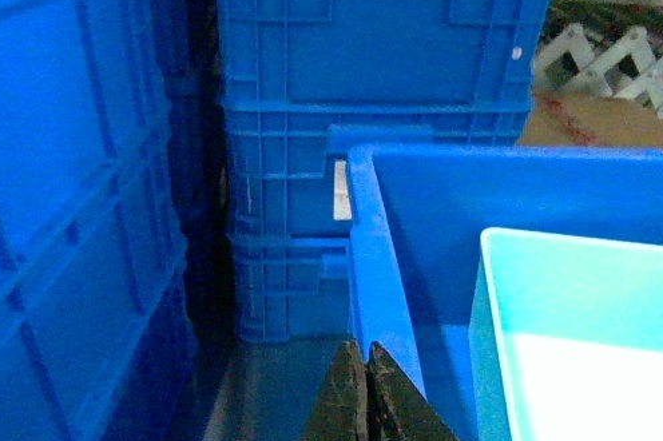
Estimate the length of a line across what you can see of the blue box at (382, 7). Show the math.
Physical span ≈ 29.8 cm
Endpoints: (219, 7), (546, 9)
Span in pixels = √((546 - 219)² + (9 - 7)²) = 327 px
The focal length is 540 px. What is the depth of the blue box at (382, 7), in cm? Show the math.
Depth = focal length · physical span / span in pixels = 540 · 29.8 / 327 = 49.2 cm
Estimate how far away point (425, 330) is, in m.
0.482
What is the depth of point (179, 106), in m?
0.567
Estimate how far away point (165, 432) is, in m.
0.587
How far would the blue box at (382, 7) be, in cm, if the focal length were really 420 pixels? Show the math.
Depth = focal length · physical span / span in pixels = 420 · 29.8 / 327 = 38.3 cm
